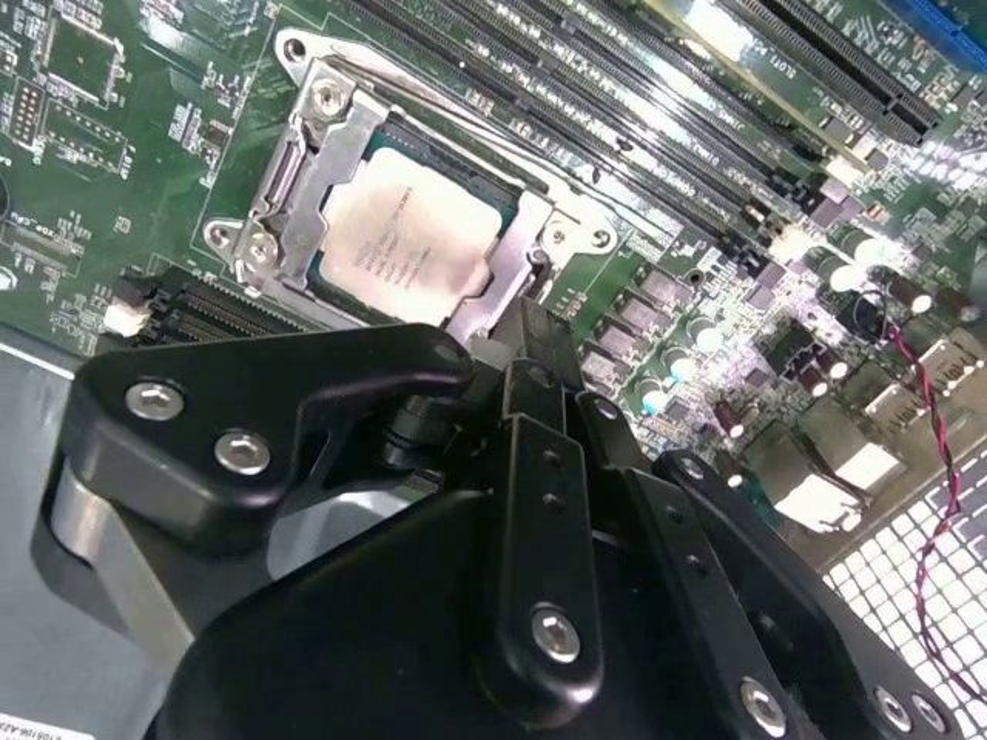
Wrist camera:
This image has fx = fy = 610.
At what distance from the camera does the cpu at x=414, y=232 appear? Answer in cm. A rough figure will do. 17 cm
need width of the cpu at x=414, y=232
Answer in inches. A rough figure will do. 2 in
